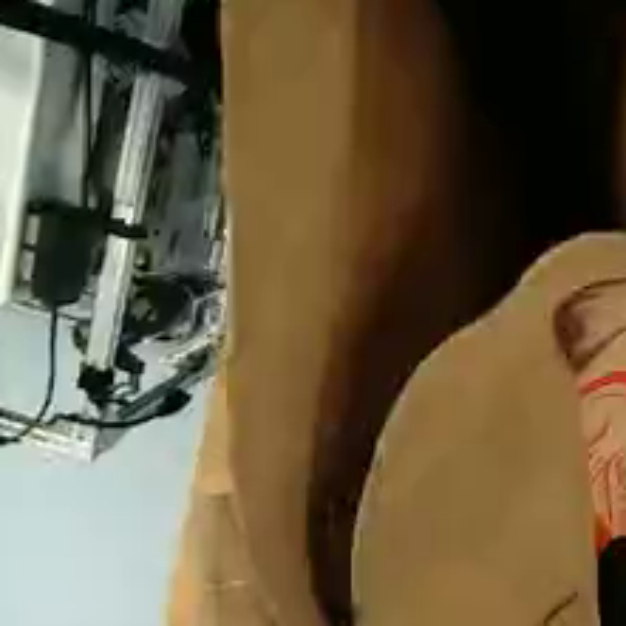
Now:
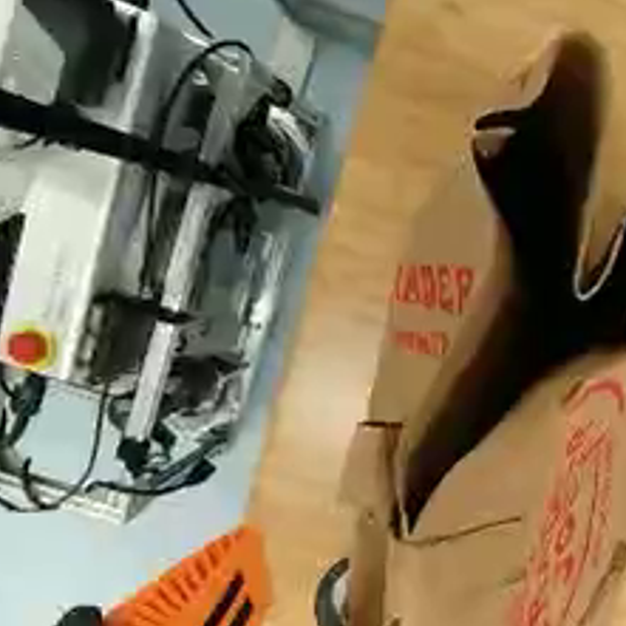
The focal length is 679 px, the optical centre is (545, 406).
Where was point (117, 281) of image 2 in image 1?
[54, 188]
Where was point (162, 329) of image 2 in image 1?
[116, 244]
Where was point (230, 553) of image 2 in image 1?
moved
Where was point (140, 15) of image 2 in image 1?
out of view
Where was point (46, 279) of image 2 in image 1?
out of view
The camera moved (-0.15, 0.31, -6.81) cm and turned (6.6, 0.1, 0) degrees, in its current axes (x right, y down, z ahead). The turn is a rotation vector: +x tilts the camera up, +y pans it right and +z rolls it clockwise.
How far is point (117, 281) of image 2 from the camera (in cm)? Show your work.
In image 1: (54, 188)
Lens distortion: small
Corrected for the turn = (54, 188) rotated by (-6.6, -0.1, 0) degrees = (67, 271)
Shift in x = 67 - 117 = -50 px
Pixels from centre = 67 - 545 = -478 px
Depth = (focal length · move right - pixels from centre · move ahead) / shift = (679 · (-0.15) - (-478) · (-6.81)) / (-50) = (-101.85 - 3255.18) / (-50) = -3357.03 / (-50) = 67.1 cm
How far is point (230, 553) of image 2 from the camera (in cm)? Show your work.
In image 1: it moved, so can't triangulate
Estimated depth ≈ 16.2 cm
